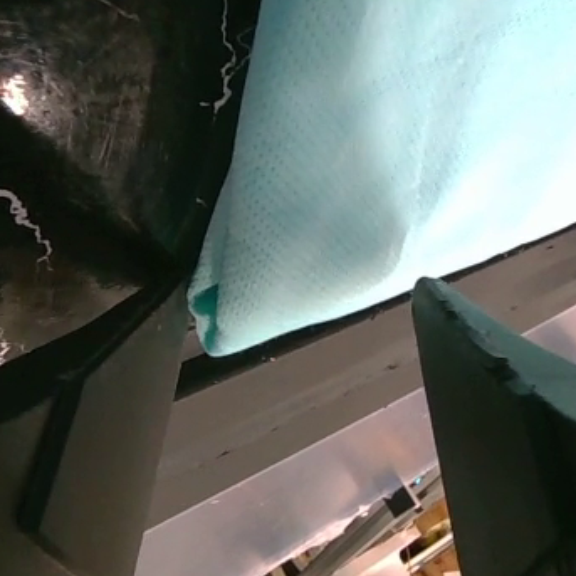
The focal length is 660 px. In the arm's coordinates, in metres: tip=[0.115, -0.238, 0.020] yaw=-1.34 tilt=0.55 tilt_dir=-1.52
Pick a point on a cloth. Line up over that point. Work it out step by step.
Cloth: at (539, 2)
Going straight down, the gripper lands at: (293, 287)
Error right in the image ≈ 0.054 m
Error up in the image ≈ 0.057 m
Image right, in the arm's axes = (cos(yaw), sin(yaw)) = (cos(-1.34), sin(-1.34)) = (0.229, -0.973)
Image up, in the arm's axes = (-sin(yaw), cos(yaw)) = (0.973, 0.229)
Move = error right · image right + error up · image up = 0.054 · (0.229, -0.973) + 0.057 · (0.973, 0.229) = (0.068, -0.039) m
Target = tip + move = (0.115, -0.238) + (0.068, -0.039) = (0.183, -0.277) m
Length of the move = √(0.068² + (-0.039)²) = 0.078 m
Lined up before moving (within 0.02 m)? 0.078 ≥ 0.02, so no
